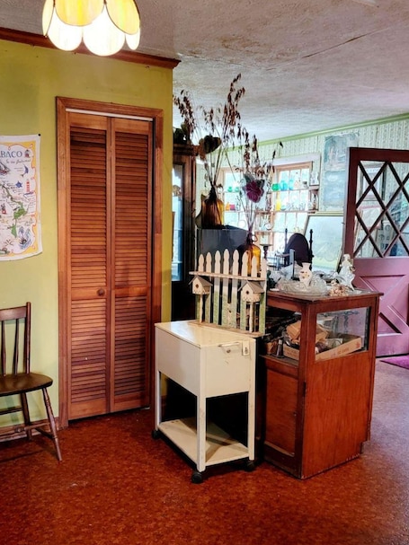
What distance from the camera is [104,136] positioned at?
10.5 feet

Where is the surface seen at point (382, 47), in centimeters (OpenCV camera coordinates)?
(115, -145, 313)

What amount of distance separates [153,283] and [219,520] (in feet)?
5.52

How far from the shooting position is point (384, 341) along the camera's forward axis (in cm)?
501

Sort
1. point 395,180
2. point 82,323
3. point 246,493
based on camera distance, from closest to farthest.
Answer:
1. point 246,493
2. point 82,323
3. point 395,180

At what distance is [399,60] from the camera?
133 inches

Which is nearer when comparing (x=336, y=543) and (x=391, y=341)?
(x=336, y=543)

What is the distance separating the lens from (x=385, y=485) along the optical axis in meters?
2.59

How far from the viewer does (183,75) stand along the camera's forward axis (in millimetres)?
3927

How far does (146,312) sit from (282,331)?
3.69 feet

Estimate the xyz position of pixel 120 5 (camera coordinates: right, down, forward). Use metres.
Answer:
(-0.27, -0.87, 1.57)

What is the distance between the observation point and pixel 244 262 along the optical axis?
267 centimetres

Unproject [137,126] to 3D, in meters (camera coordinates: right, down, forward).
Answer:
(-0.46, -1.00, 3.32)

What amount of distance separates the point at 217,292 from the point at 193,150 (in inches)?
60.2

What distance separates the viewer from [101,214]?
3234mm

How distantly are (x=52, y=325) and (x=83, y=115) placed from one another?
4.50 ft

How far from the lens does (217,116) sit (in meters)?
5.17

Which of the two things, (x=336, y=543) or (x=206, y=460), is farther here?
(x=206, y=460)

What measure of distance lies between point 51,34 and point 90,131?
4.91ft

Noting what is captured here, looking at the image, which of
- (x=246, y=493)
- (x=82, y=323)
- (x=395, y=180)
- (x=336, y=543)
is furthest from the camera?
(x=395, y=180)

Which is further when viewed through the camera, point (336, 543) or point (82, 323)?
point (82, 323)

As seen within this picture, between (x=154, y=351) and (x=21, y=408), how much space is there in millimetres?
889

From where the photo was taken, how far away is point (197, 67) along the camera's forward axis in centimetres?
367
